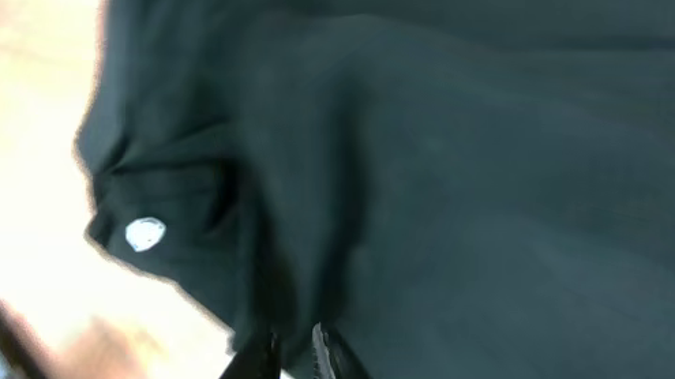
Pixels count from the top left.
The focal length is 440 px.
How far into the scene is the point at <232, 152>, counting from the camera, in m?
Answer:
0.211 meters
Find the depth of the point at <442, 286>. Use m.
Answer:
0.175 meters
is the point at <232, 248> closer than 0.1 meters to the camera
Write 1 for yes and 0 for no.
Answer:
0
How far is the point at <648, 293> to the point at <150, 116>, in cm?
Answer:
22.4 centimeters
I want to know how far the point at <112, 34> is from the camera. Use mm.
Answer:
241 millimeters
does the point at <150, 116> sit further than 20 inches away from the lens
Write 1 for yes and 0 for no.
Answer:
0
